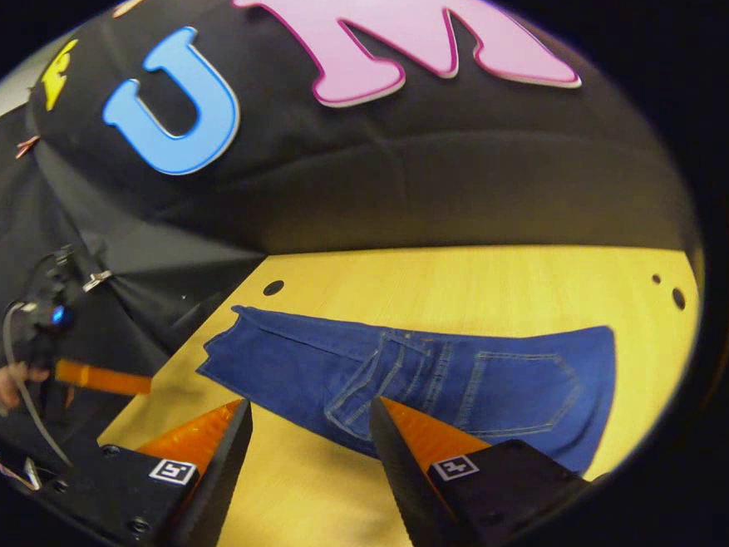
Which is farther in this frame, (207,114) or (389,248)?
(389,248)

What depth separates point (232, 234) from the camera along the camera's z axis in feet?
1.940

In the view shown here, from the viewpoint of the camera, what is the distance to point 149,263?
1.991 feet

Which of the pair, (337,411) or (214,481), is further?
(337,411)

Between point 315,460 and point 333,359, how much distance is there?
15.3cm

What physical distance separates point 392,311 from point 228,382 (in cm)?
29.0

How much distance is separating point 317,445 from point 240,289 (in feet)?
1.578

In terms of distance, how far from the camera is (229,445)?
0.260 ft

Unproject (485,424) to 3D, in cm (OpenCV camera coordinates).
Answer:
(12.0, 14.6, 18.5)

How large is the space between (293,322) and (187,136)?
1.487ft

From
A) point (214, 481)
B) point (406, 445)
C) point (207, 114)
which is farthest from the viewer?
point (207, 114)

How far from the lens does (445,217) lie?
423mm

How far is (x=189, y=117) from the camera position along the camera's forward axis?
0.332 meters

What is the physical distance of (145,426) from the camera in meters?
0.272

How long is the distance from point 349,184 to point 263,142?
0.168 metres

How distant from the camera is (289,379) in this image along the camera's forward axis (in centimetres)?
32.6

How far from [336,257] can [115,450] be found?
0.551 m

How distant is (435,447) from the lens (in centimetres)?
8.7

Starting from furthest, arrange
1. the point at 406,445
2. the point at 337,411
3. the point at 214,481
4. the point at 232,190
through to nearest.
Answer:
1. the point at 232,190
2. the point at 337,411
3. the point at 406,445
4. the point at 214,481

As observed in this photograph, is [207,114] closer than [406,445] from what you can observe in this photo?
No

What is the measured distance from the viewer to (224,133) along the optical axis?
35.7cm

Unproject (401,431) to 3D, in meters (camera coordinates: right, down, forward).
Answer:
(0.022, 0.082, 0.105)

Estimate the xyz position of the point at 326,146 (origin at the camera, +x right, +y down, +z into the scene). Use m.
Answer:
(-0.047, -0.221, 0.364)
